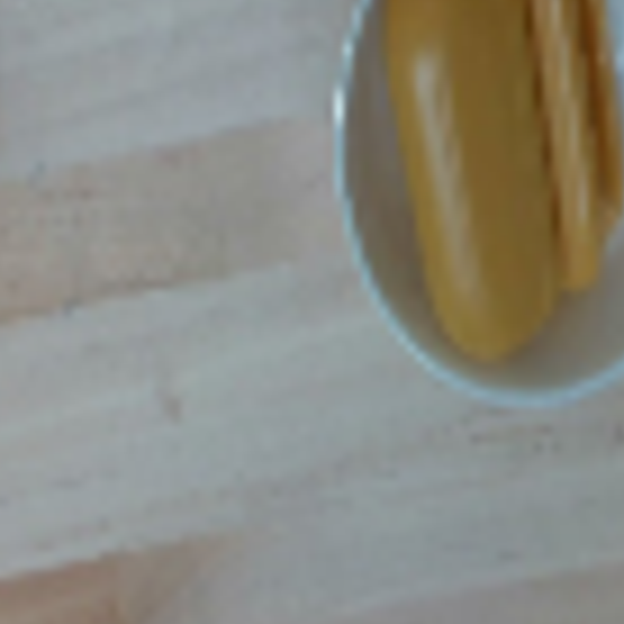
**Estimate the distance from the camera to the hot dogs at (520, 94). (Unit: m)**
Roughly 0.302 metres.

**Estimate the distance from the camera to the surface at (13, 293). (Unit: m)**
Roughly 0.377 metres.

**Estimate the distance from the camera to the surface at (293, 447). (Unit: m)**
Roughly 0.387 metres.

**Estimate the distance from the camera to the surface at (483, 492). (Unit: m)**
Roughly 0.387 metres.

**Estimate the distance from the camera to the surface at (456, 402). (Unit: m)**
Roughly 0.376 metres.

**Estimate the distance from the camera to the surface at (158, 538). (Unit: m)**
Roughly 0.404 metres.

